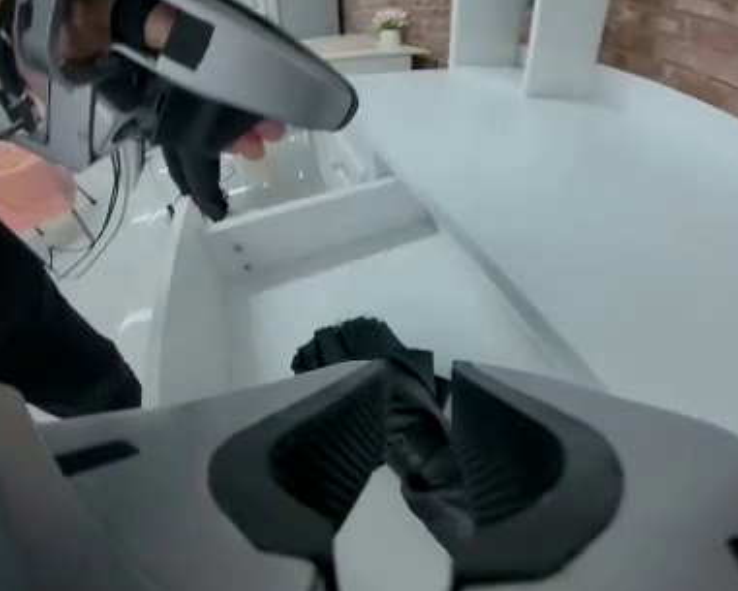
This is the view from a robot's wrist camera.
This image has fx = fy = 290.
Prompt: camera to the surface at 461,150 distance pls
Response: 29.6 cm

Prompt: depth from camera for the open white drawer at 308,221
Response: 35.0 cm

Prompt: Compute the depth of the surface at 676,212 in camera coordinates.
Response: 19.0 cm

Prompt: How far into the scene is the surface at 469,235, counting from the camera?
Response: 20.8 cm

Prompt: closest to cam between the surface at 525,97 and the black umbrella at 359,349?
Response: the black umbrella at 359,349

